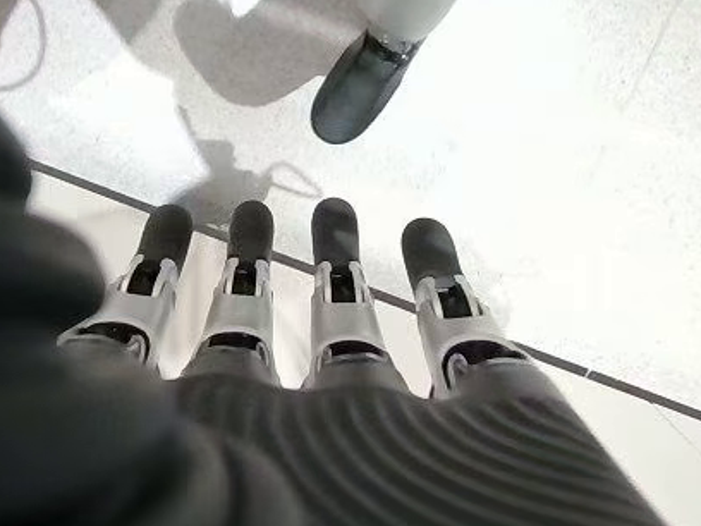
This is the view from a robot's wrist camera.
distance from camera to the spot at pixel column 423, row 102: 0.552 m
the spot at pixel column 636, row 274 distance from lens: 0.621 m
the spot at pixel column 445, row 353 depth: 0.098 m
